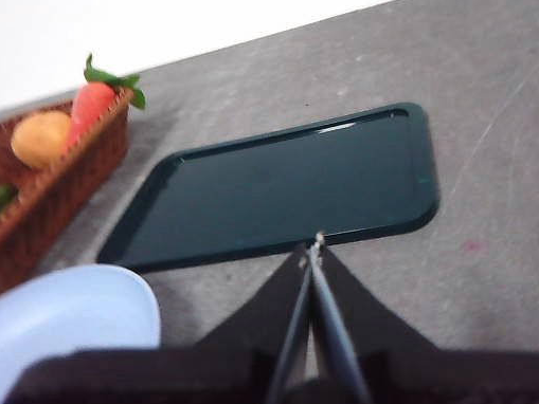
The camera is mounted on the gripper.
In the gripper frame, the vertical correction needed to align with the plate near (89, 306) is 138 millimeters down.
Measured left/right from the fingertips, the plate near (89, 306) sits 153 millimeters left.
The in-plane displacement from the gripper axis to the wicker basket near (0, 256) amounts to 232 millimeters left and 121 millimeters down.
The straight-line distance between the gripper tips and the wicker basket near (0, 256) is 332 millimeters.
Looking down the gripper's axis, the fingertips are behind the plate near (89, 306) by 168 millimeters.
